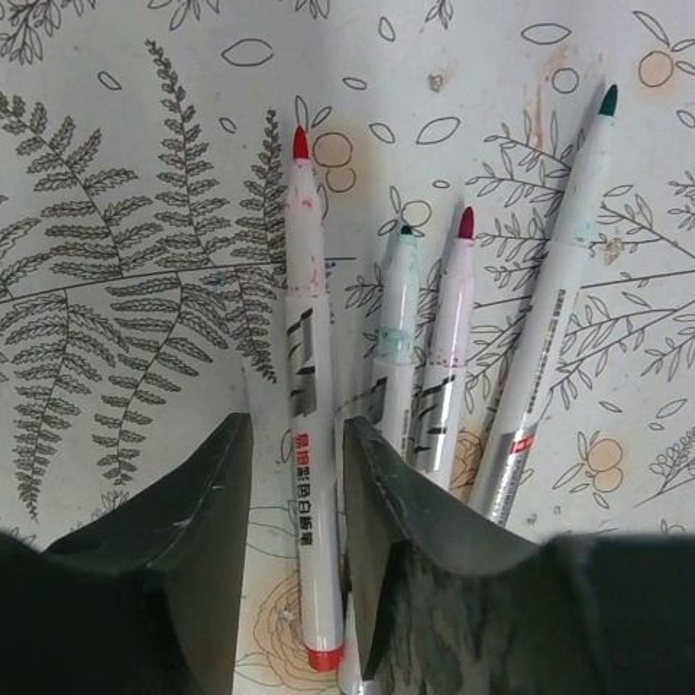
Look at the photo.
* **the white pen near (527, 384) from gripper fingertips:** 5.8cm.
